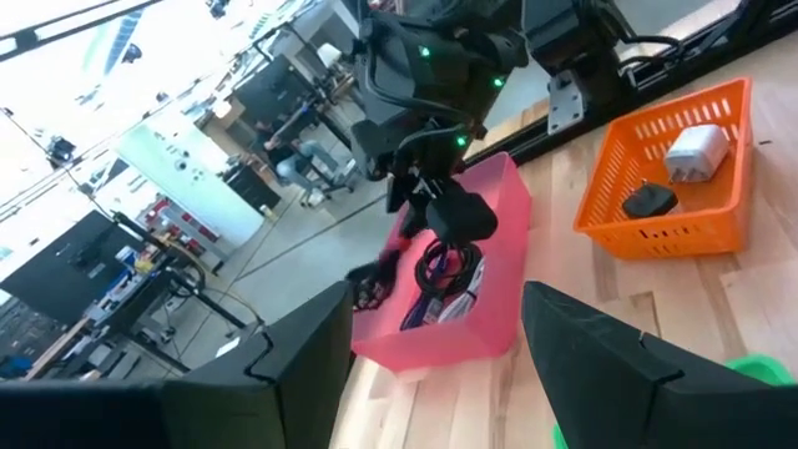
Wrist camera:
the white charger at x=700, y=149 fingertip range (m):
0.33
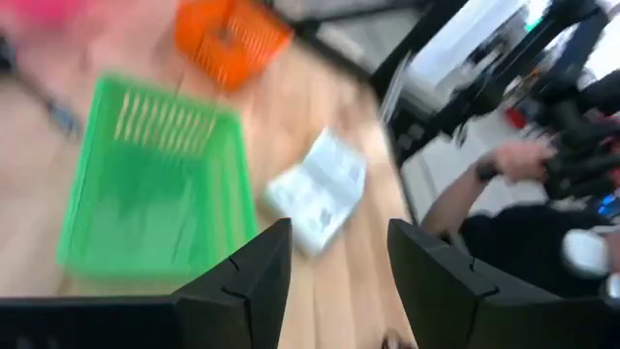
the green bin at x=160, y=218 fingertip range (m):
0.19
